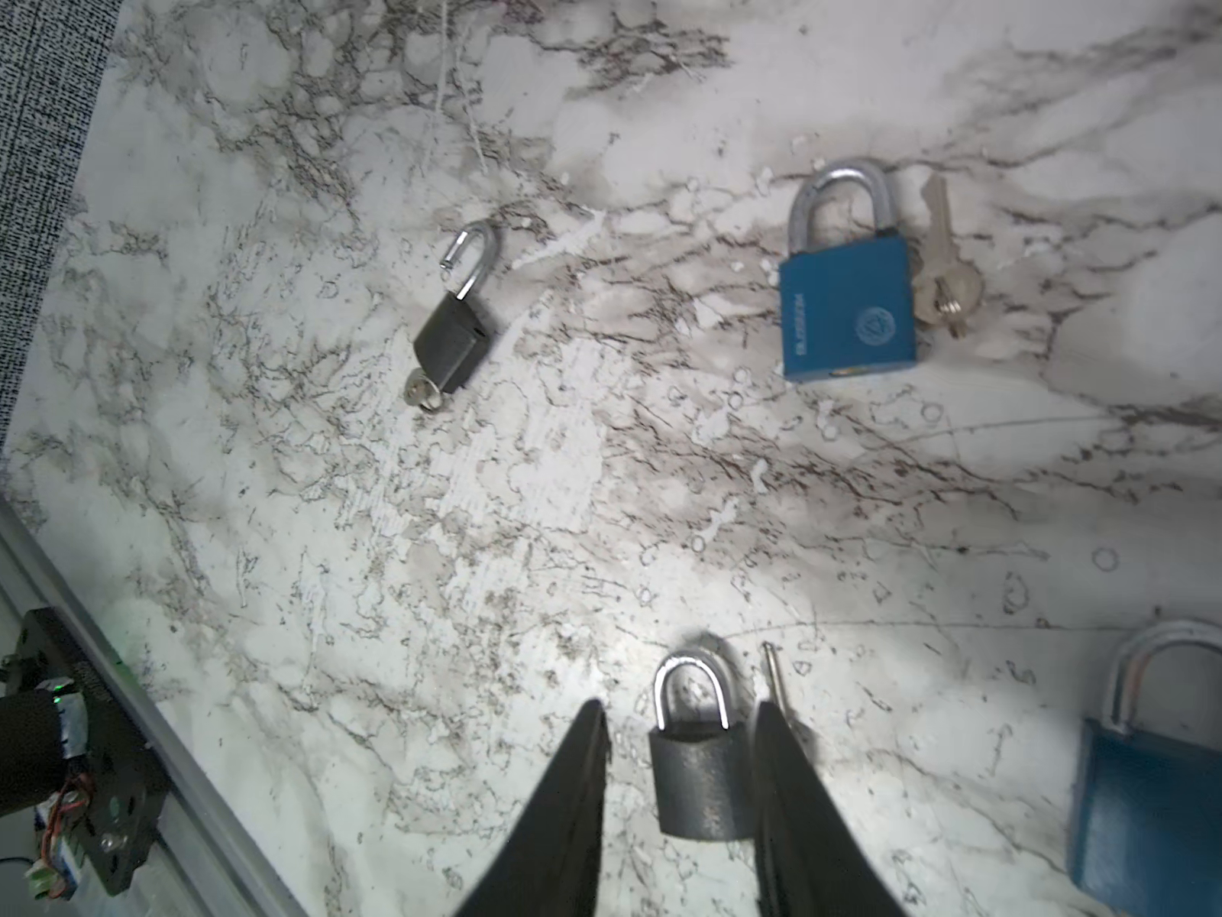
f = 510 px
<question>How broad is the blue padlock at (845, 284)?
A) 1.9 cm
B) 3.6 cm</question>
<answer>B)</answer>
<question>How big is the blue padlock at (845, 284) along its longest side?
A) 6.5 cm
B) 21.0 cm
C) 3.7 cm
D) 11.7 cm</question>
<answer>A)</answer>
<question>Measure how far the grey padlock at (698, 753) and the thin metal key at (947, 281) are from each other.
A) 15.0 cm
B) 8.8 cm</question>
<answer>A)</answer>
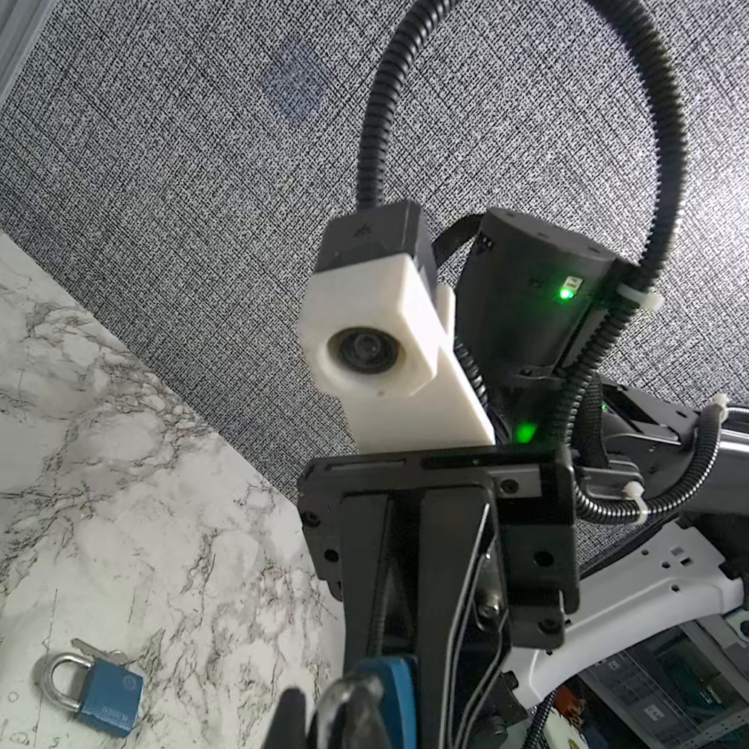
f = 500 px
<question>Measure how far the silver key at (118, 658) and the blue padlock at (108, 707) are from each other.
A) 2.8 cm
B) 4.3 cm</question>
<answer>B)</answer>
